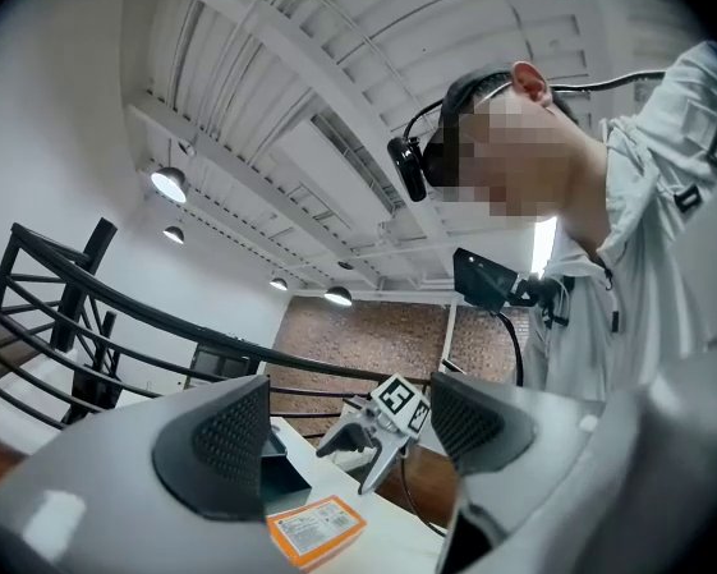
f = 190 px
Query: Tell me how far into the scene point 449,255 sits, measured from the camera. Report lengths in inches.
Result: 109.1 in
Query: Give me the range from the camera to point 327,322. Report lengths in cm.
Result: 486.0 cm
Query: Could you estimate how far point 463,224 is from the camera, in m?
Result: 2.400 m
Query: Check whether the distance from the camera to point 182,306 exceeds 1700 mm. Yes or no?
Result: yes
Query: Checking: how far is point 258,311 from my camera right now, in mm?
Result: 5231 mm
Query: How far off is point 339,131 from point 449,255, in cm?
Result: 220.4 cm
